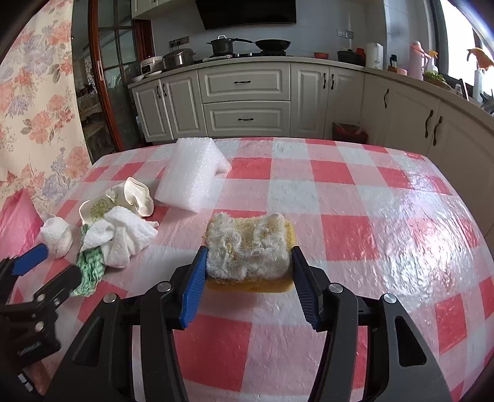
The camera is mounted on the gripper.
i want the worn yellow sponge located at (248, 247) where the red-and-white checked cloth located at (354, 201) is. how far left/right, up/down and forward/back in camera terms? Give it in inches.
4.9 inches to the right, then 1.2 inches up, then 3.3 inches forward
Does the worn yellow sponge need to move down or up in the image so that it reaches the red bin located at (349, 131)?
up
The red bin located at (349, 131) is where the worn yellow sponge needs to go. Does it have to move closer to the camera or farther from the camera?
farther
